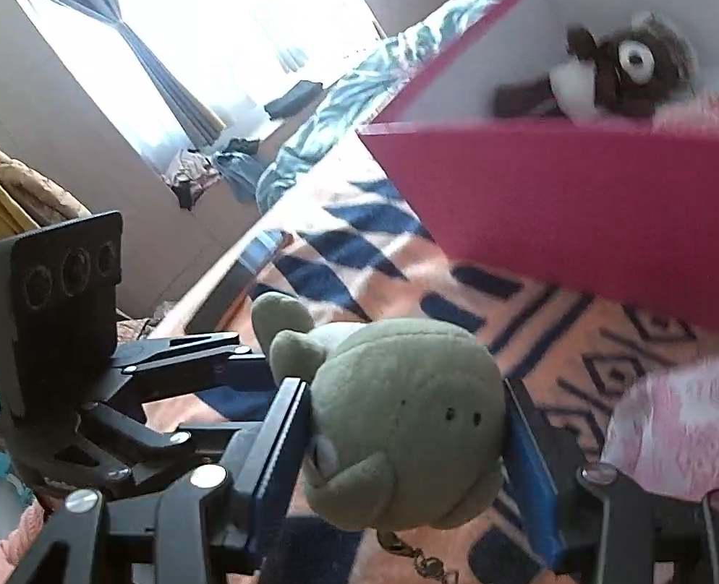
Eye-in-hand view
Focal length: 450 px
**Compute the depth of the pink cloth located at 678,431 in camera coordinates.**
9.7 centimetres

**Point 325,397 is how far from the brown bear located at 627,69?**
28.0 centimetres

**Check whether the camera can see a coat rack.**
no

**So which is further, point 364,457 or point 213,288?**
point 213,288

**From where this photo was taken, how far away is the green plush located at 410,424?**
9.5 centimetres

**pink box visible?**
yes

